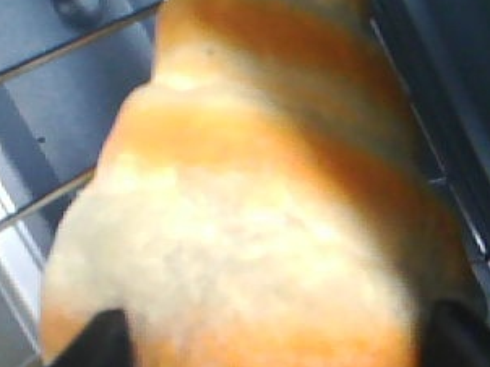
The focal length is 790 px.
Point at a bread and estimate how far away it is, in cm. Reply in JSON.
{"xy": [258, 220], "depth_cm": 11.6}
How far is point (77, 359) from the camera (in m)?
0.097
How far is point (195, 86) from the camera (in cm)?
12.8
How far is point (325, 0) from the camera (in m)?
0.146
